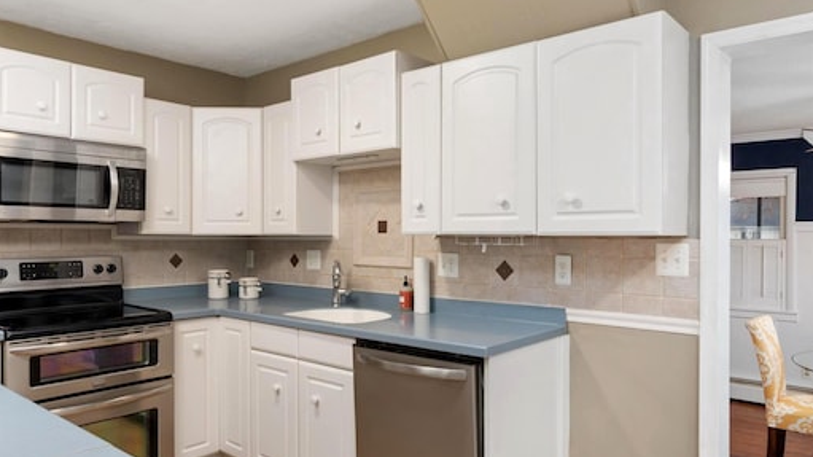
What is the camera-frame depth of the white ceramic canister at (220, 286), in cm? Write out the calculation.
Edges: (219, 268), (219, 300)
Actual span across the line of sight ≈ 20.4 cm
Span in pixels = 300 - 268 = 32 px
Focal length ≈ 580 px
Depth = focal length × actual span / span in pixels = 580 × 20.4 / 32 = 369.8 cm
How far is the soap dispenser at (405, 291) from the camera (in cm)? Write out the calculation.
Edges: (406, 275), (406, 310)
Actual span across the line of sight ≈ 18.7 cm
Span in pixels = 310 - 275 = 35 px
Depth = focal length × actual span / span in pixels = 580 × 18.7 / 35 = 309.9 cm
